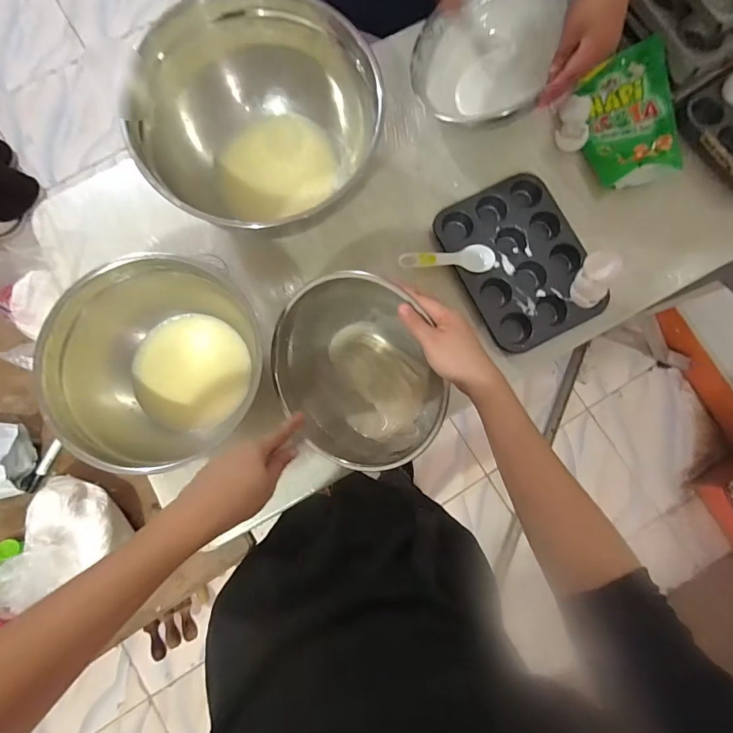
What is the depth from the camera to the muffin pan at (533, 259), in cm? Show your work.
Opposite edges: (479, 191), (563, 333)
Real size across the view ~ 25.3 cm
Size in the image = sqrt((563 - 479)**2 + (333 - 191)**2) = 165 px
Focal length ~ 410 px
Distance from the camera = focal length * real size / size in the image = 410 * 25.3 / 165 = 62.9 cm
